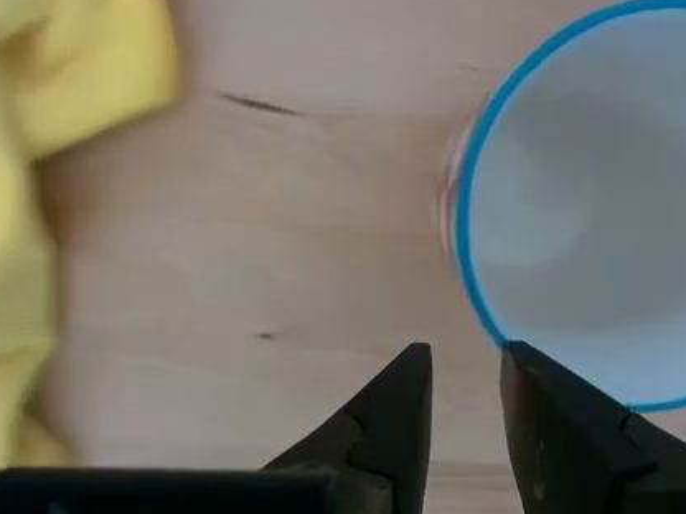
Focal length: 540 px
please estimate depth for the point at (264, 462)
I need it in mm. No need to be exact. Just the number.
227
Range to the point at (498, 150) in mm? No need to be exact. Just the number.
199
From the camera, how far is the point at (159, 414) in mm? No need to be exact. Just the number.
224
